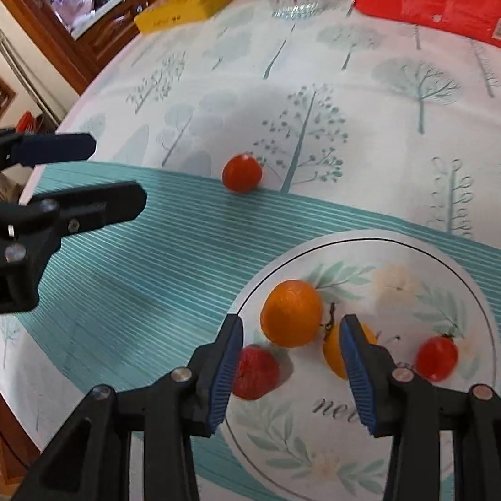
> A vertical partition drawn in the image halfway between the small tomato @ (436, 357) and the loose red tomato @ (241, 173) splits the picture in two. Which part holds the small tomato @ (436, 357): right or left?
right
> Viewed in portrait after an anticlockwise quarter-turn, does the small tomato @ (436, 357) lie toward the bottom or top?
top
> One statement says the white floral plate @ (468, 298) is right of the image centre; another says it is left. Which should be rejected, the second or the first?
the second
